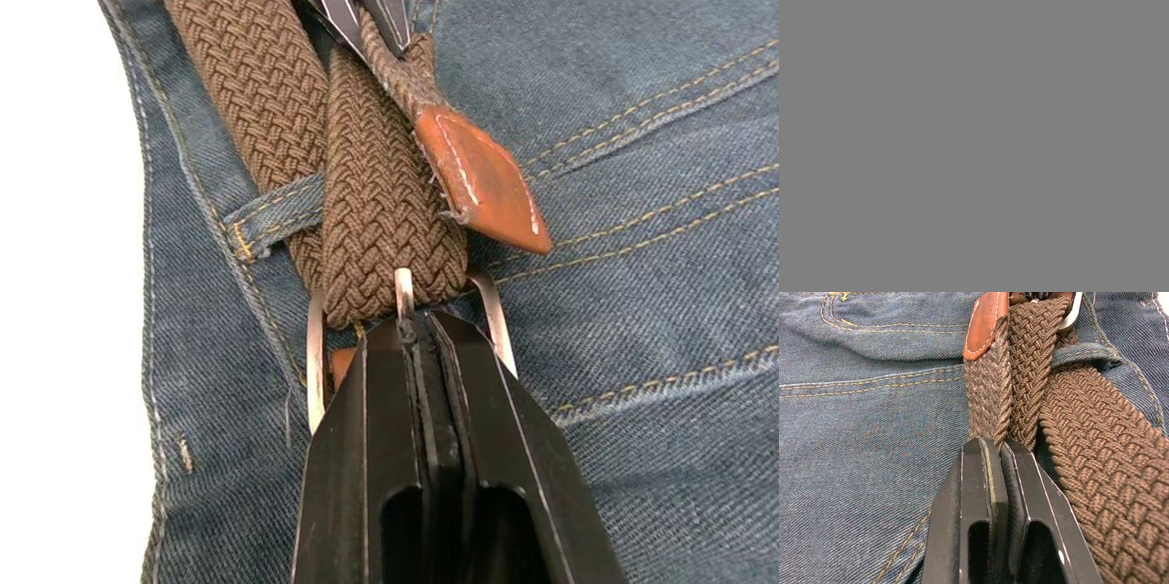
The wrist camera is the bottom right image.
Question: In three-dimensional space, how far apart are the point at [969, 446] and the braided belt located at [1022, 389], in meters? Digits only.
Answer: 0.033

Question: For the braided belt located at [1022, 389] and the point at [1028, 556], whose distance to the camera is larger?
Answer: braided belt located at [1022, 389]

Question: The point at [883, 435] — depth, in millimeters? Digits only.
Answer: 112

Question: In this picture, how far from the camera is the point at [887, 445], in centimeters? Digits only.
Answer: 11.0

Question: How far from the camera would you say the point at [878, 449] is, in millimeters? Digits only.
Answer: 109

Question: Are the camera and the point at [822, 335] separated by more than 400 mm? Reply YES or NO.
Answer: NO.

